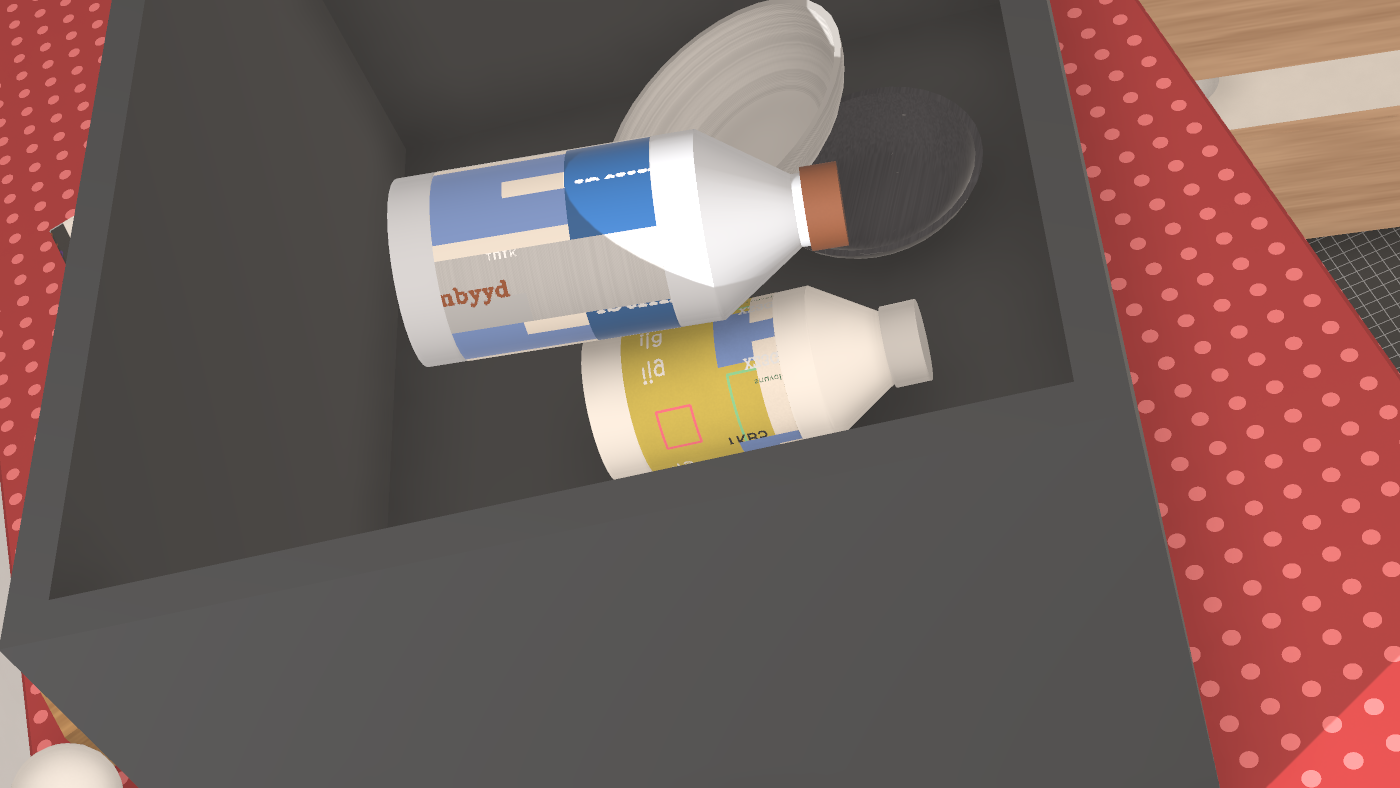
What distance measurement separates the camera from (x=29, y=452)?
37.48 inches

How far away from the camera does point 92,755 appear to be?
806 mm

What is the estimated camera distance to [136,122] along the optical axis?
71.8 cm

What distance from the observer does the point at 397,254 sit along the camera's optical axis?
30.40 inches

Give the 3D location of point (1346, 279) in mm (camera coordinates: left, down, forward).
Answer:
(-552, -98, 1922)

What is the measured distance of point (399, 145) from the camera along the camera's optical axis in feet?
3.240

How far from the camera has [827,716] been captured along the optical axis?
63.8 cm

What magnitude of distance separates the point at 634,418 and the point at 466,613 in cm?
22.4

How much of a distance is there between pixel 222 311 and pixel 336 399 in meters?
0.096

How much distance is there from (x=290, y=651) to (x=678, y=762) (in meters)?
0.123

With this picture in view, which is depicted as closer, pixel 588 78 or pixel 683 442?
pixel 683 442

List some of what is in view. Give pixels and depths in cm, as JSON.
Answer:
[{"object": "bowl", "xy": [900, 167], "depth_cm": 89.9}]

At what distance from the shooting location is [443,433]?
0.888 meters

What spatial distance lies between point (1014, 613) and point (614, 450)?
241 mm

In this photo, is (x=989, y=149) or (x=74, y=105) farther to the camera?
(x=74, y=105)

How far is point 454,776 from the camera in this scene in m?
0.655

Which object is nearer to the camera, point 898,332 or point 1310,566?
point 1310,566

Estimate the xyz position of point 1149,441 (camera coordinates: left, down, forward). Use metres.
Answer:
(-0.159, 0.017, 0.795)
